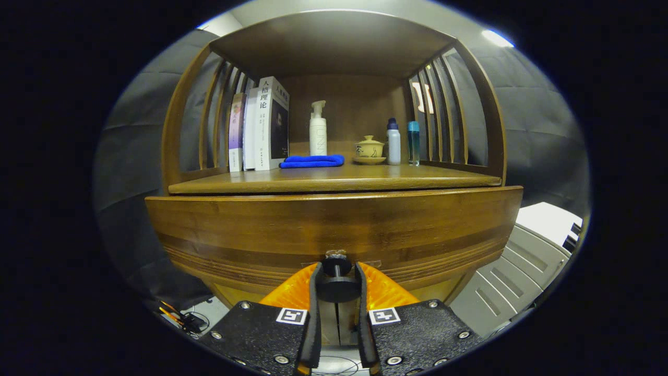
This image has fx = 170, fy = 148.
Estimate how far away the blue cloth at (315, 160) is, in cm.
37.6
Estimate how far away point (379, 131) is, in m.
0.484
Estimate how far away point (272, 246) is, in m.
0.160
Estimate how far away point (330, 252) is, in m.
0.162
